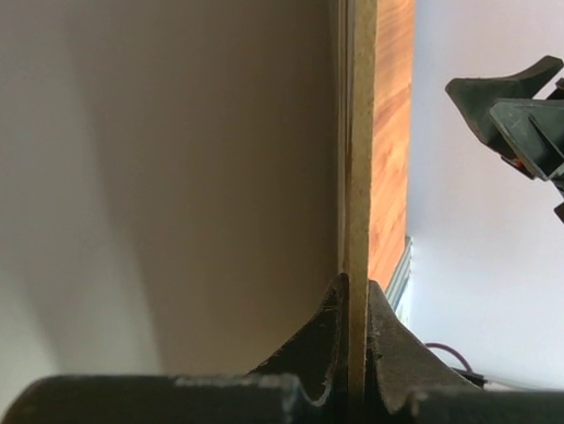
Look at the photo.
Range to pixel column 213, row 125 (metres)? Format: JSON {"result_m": 0.229}
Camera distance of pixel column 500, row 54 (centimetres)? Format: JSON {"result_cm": 60.3}
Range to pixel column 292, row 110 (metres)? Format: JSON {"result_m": 0.299}
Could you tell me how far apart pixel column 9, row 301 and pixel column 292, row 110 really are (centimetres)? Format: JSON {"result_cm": 19.3}
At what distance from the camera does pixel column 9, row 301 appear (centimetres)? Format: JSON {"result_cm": 15.0}
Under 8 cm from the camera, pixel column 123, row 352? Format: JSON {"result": false}
